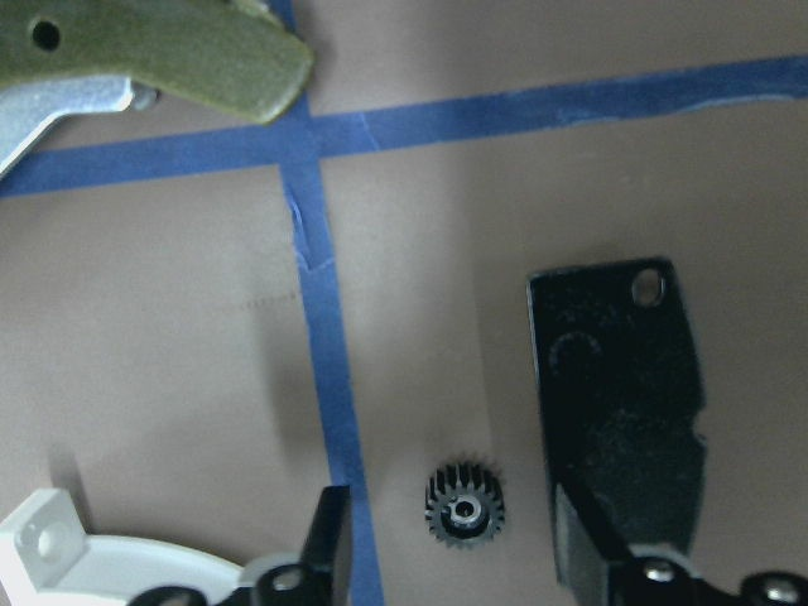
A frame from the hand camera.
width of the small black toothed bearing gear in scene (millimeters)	24
